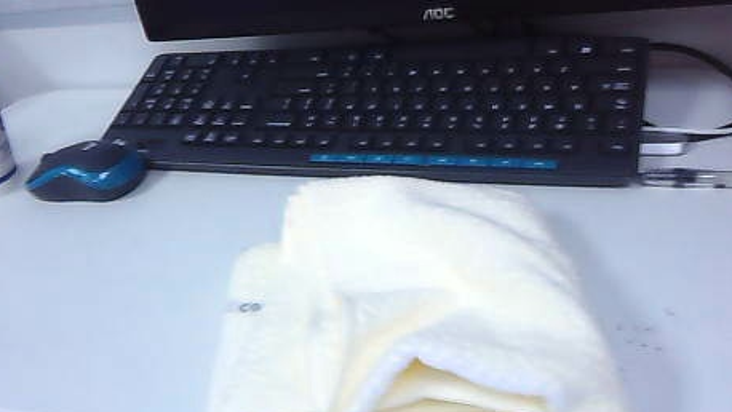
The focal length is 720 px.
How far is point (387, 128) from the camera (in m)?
0.545
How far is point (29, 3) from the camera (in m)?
0.782
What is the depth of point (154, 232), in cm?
52.9
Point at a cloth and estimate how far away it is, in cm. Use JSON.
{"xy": [414, 363], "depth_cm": 31.0}
